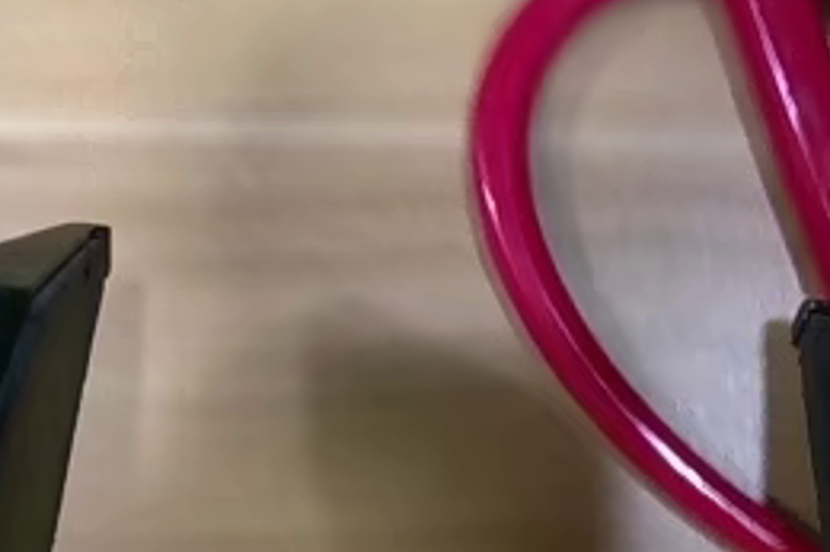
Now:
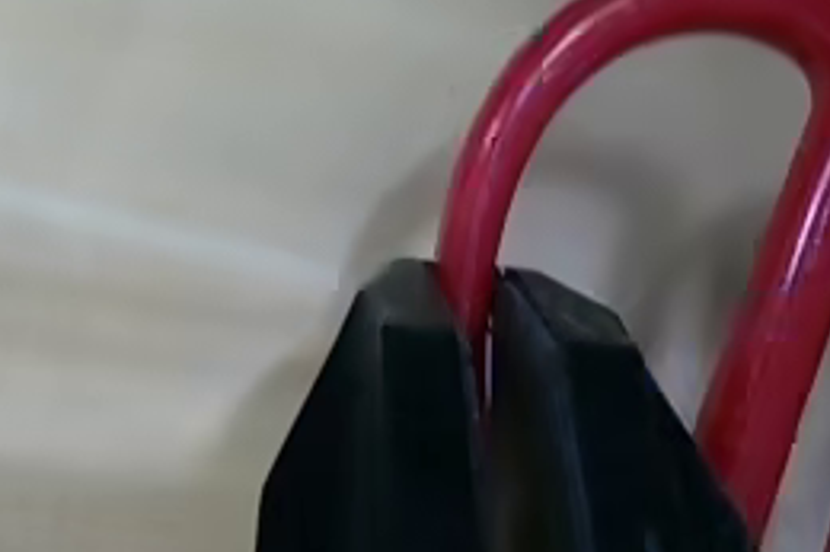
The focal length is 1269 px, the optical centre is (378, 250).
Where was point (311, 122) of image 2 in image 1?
out of view
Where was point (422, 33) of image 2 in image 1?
out of view
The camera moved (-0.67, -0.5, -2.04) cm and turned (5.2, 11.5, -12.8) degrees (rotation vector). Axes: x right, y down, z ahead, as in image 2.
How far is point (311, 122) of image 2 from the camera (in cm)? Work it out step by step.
Match in image 1: out of view, so can't triangulate
Depth by eye ≈ 17.7 cm
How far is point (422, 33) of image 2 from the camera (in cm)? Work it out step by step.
Match in image 1: out of view, so can't triangulate
Depth by eye ≈ 18.2 cm
